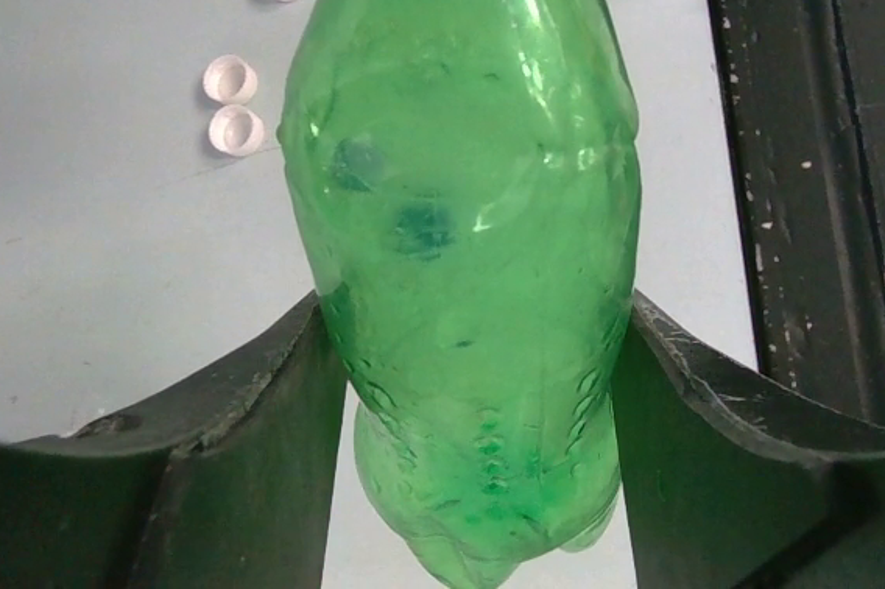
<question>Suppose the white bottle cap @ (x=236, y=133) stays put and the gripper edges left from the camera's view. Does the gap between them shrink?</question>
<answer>yes</answer>
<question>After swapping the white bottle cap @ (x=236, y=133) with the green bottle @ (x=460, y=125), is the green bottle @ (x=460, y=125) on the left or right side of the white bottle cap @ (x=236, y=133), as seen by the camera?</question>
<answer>left</answer>
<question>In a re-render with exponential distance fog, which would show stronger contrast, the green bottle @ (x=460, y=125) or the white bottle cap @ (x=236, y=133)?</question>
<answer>the green bottle</answer>
